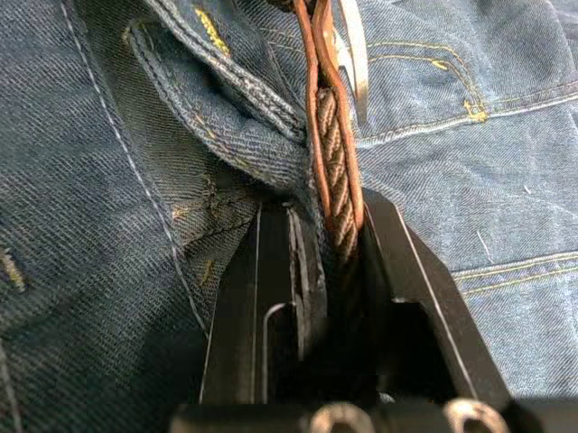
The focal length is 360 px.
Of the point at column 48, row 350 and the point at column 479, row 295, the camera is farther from the point at column 479, row 295.
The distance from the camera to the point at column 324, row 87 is 7.7 centimetres.
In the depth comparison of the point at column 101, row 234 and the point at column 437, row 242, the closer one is the point at column 101, row 234.
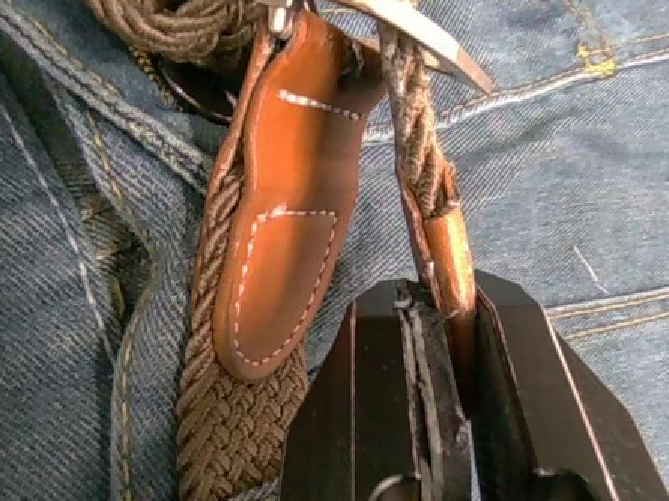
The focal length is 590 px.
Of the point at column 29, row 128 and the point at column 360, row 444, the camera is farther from the point at column 29, row 128.
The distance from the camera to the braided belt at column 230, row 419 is 10.6 centimetres.
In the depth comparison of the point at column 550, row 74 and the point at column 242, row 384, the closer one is the point at column 242, row 384.
